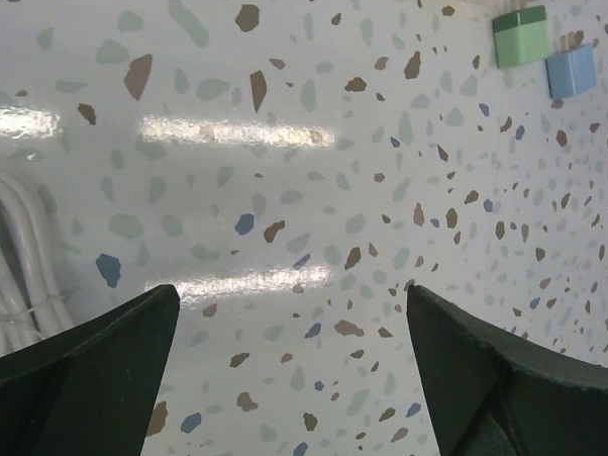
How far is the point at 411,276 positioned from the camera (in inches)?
13.74

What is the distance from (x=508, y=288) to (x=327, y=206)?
0.797 ft

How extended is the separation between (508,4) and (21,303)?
44.3 centimetres

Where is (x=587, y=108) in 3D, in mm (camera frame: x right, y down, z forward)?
(318, -134, 429)

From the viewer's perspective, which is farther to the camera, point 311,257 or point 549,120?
point 549,120

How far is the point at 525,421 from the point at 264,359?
0.810ft

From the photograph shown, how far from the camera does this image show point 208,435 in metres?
0.284

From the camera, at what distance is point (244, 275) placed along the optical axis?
27.9cm

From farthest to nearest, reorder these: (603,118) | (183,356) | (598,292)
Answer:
(598,292) → (603,118) → (183,356)

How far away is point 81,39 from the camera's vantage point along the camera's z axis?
0.711 feet

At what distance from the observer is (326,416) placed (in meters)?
0.329

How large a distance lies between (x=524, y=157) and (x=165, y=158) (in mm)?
346

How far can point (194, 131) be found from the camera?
0.821 feet

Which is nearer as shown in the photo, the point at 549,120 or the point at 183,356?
the point at 183,356

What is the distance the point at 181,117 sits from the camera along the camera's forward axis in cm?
24.6

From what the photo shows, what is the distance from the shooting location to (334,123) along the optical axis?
0.961 ft

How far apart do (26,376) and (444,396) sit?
0.320ft

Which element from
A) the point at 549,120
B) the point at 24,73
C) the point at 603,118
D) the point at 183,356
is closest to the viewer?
the point at 24,73

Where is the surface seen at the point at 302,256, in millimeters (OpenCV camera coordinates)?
(-1, 21, 297)

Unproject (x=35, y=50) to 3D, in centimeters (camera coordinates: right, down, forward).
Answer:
(-14.2, -9.4, 20.9)

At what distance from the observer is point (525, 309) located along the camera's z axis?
432mm

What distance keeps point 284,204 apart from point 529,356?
0.714ft
